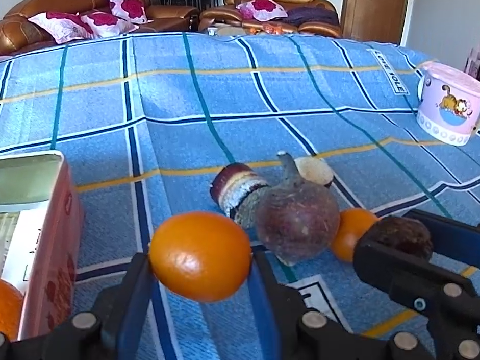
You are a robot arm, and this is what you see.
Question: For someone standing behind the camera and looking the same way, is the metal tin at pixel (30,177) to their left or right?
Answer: left

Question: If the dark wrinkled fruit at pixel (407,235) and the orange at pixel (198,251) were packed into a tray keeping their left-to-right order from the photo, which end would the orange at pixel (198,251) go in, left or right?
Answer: left

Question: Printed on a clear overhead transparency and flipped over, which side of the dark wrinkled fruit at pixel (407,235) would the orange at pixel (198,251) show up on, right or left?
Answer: right

